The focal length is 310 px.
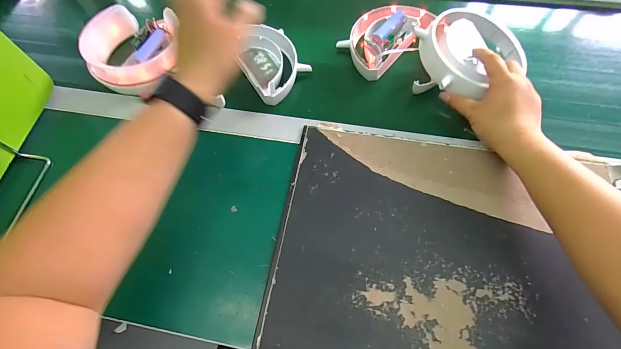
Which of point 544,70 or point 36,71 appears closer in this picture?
point 36,71

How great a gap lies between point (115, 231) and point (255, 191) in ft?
0.521

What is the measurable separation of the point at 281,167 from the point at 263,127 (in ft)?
0.189

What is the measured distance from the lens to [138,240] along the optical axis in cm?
29.8

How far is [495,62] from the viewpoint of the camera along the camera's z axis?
36.9cm

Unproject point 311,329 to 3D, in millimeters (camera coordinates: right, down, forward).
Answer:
(1, 160, 315)

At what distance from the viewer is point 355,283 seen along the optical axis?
0.330 meters

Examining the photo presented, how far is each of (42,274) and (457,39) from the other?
51.5 cm

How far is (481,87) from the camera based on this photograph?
38.6 cm

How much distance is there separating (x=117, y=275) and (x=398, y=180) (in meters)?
0.316

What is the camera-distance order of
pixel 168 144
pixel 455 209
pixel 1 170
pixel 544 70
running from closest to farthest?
pixel 168 144 < pixel 455 209 < pixel 1 170 < pixel 544 70

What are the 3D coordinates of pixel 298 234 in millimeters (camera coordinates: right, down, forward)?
(-14, 70, 355)

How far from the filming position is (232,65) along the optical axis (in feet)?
1.086

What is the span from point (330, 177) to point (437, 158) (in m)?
0.139

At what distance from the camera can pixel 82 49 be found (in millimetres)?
441

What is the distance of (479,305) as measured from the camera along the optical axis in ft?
1.037

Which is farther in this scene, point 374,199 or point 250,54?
point 250,54

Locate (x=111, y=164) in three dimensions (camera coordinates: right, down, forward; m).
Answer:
(-0.177, -0.009, 0.271)

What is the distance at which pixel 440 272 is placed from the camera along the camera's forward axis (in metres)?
0.331

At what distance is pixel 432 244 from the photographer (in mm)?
345

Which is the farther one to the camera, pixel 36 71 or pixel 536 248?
pixel 36 71

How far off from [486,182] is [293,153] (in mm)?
243

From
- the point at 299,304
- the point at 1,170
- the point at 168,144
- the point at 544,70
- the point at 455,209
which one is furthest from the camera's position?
the point at 544,70
